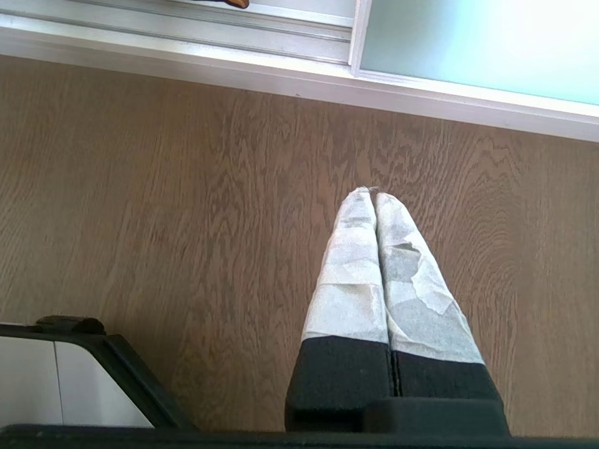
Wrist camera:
lens-to-spot at pixel (35, 258) distance: 648 millimetres
the spot at pixel (521, 168) depth value: 636 millimetres
lens-to-spot at pixel (224, 118) distance: 679 millimetres
the spot at pixel (284, 285) distance from the spot at pixel (345, 96): 324 millimetres
dist the spot at pixel (35, 258) to the spot at pixel (521, 168): 786 millimetres
depth at the spot at pixel (345, 96): 660 millimetres
the spot at pixel (36, 162) z-depth: 678 millimetres
sensor-to-spot at pixel (520, 130) distance: 647 millimetres
